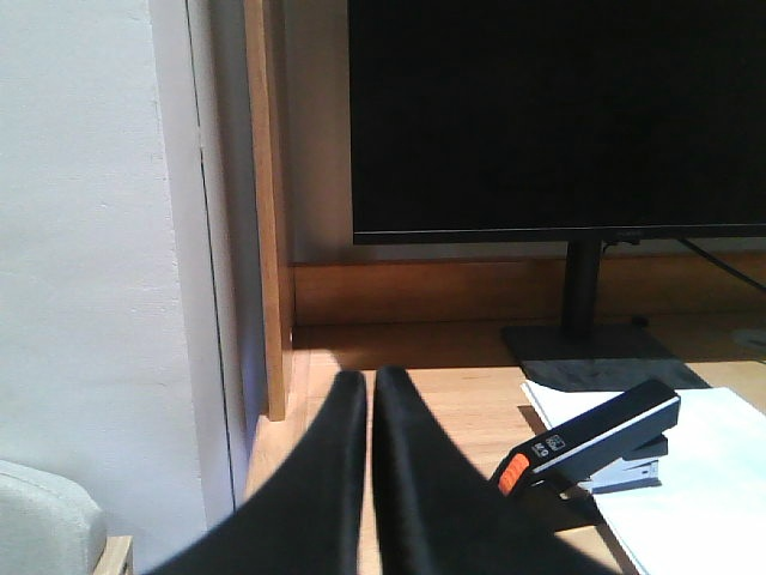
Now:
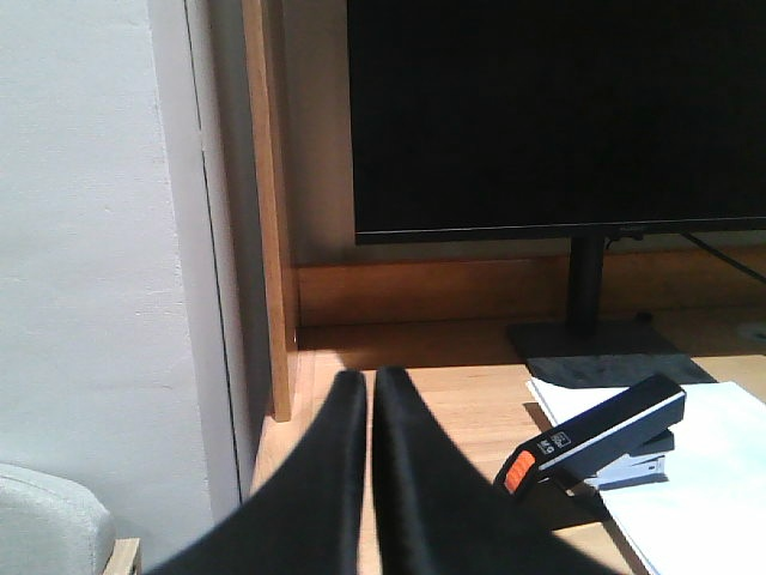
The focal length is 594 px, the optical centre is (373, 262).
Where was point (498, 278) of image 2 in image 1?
[494, 280]
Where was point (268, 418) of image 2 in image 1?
[262, 417]
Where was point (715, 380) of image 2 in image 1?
[708, 385]
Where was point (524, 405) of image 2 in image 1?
[519, 408]
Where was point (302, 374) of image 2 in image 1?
[297, 373]
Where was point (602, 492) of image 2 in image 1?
[596, 496]
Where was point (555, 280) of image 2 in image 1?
[552, 284]
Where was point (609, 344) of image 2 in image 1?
[604, 348]
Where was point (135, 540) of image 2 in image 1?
[127, 538]
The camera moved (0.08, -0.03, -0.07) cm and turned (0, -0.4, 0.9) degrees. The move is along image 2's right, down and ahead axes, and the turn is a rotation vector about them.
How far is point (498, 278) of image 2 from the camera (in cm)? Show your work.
Match in image 1: (494, 280)
Lens distortion: small
With the camera's turn undone = (494, 280) rotated by (0, 0.4, -0.9) degrees = (499, 278)
Parallax in x = 499 − 498 = 1 px, too small to triangulate
Estimated depth ≈ 75.0 cm
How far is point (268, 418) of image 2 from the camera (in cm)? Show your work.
Match in image 1: (262, 417)
Lens distortion: small
With the camera's turn undone = (262, 417) rotated by (0, 0.4, -0.9) degrees = (269, 418)
Parallax in x = 269 − 268 = 1 px, too small to triangulate
Estimated depth ≈ 53.9 cm
